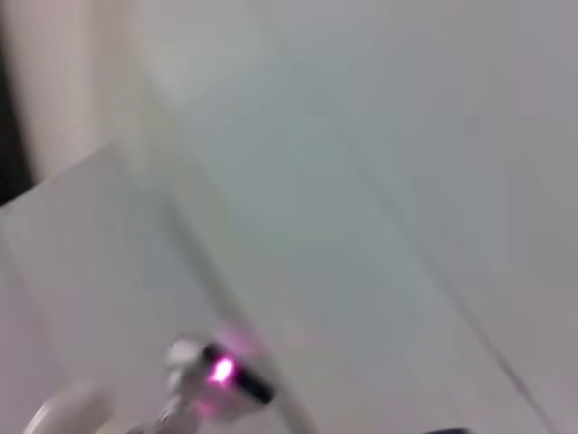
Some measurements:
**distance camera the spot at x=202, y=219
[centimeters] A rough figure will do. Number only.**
120

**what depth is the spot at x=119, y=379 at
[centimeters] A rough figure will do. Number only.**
126

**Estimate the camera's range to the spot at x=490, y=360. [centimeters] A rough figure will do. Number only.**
61

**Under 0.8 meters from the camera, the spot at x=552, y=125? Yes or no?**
yes

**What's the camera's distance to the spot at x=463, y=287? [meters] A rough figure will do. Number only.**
0.59

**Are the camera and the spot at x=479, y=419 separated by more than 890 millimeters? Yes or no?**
no

